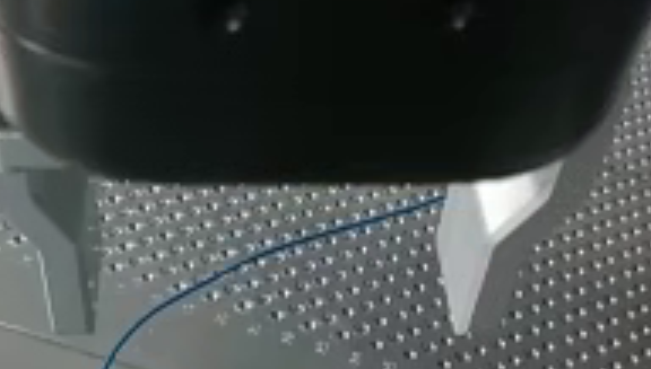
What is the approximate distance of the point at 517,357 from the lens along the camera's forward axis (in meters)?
0.618

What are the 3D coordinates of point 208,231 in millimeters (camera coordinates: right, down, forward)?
(-73, 29, 640)

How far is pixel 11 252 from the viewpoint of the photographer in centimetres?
58.4

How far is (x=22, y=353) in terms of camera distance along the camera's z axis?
526mm

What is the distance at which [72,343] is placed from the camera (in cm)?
53.7

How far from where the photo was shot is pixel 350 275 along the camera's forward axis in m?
0.639

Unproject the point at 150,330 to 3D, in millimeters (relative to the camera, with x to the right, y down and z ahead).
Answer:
(-97, 81, 564)

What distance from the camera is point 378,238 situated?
675mm

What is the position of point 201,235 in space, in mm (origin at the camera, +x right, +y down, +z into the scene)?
(-76, 31, 636)

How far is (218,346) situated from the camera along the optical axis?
0.566 metres

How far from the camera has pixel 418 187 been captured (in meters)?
0.725

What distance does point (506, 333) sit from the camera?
0.632 meters
